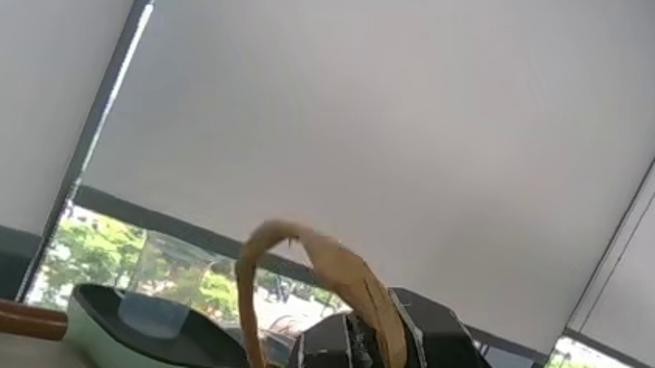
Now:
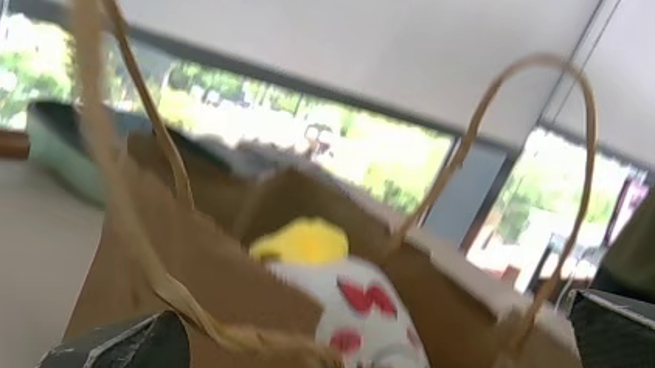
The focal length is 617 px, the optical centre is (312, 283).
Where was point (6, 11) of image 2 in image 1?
[71, 204]
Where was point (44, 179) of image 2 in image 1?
[73, 359]
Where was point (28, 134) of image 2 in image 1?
[68, 315]
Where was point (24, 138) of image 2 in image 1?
[62, 319]
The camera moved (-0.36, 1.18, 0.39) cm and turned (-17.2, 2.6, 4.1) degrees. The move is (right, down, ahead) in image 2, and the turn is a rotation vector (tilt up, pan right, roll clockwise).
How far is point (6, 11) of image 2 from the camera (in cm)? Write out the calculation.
Match in image 1: (71, 204)
Lens distortion: small
Corrected for the turn = (71, 204) rotated by (17.2, -2.6, -4.1) degrees = (3, 20)
Shift in y = 20 - 11 = 9 px, too small to triangulate
Depth ≈ 70.6 cm
